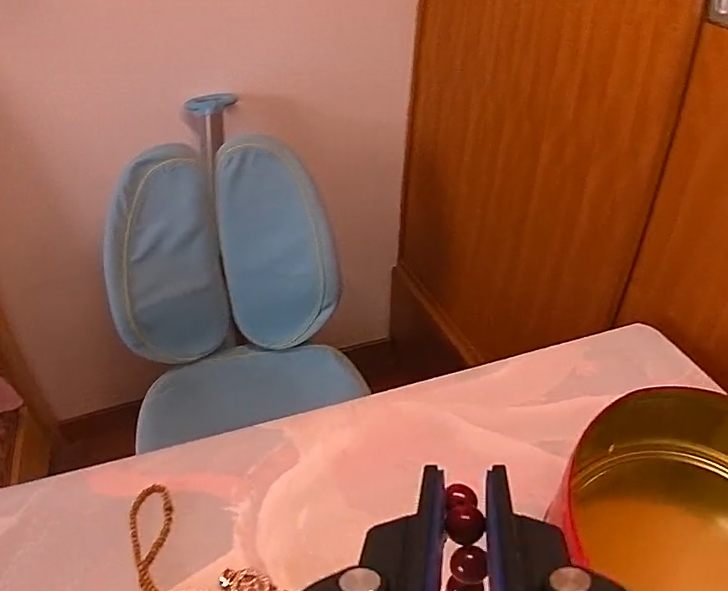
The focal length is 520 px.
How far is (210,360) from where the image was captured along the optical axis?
99.3 cm

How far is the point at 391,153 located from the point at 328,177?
170 mm

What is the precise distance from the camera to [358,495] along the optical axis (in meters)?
0.389

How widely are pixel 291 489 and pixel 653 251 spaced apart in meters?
0.560

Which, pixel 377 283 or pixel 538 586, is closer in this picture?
pixel 538 586

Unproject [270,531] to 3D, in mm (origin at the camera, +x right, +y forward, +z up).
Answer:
(-78, 361, -176)

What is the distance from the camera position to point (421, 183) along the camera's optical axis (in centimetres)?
123.6

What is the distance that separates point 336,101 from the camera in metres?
1.150

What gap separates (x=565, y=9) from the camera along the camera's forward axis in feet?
2.146

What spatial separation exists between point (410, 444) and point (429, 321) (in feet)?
2.792

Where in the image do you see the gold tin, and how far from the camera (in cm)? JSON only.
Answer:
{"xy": [720, 521], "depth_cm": 33.1}

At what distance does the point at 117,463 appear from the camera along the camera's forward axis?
412mm

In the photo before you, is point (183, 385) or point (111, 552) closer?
point (111, 552)

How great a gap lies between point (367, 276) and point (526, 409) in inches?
40.26

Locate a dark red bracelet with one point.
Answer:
(465, 546)

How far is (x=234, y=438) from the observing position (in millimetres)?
438

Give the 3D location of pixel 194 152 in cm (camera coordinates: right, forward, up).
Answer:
(-30.6, 85.5, 25.4)

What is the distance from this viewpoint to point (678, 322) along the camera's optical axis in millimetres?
600

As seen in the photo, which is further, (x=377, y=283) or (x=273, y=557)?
(x=377, y=283)
